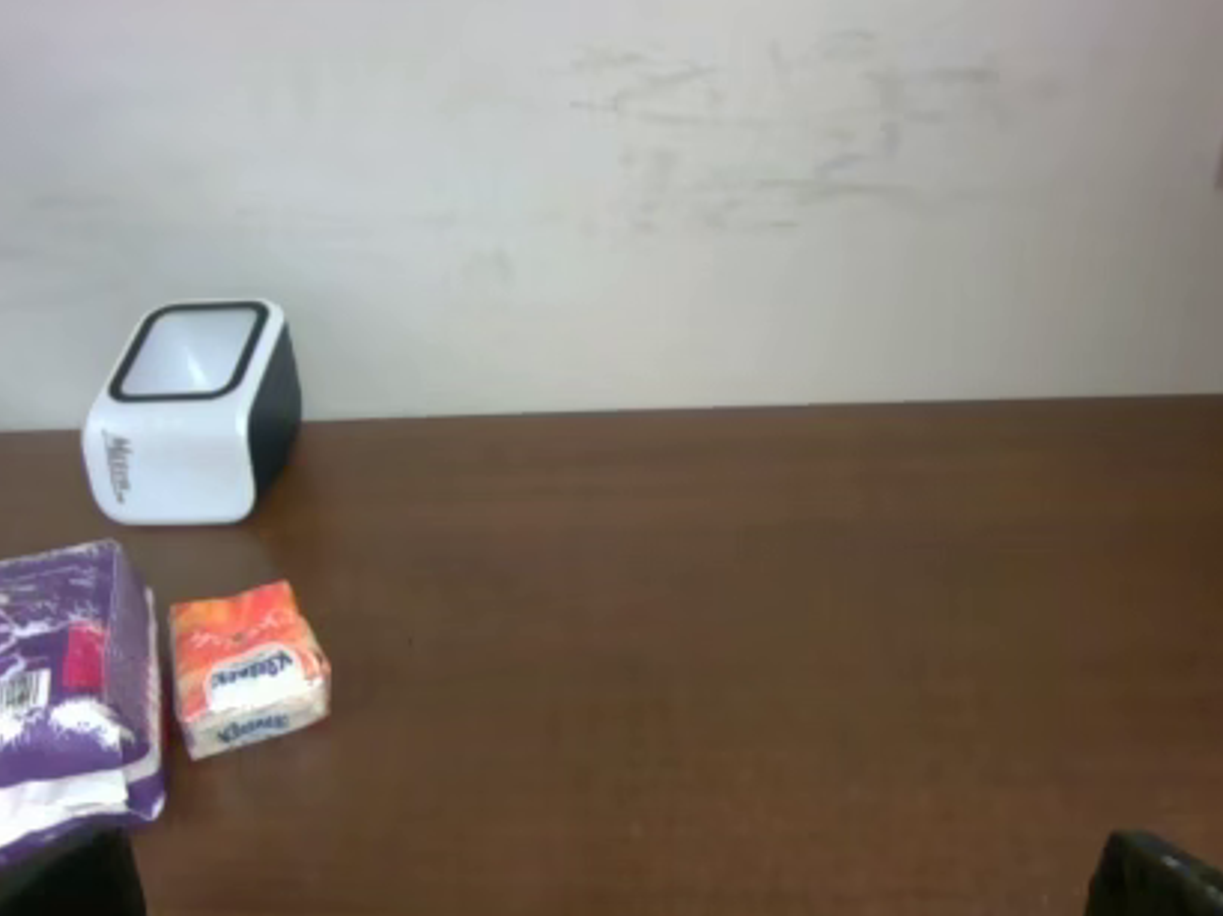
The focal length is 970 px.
**Question:** For a two-finger grasp, how wide is the orange pack at column 249, row 660? Don't use digits.
**Answer:** Five centimetres.

**Question:** From where this photo was taken, how far away is the orange pack at column 249, row 660? Don't use digits.
**Answer:** Thirty-seven centimetres.

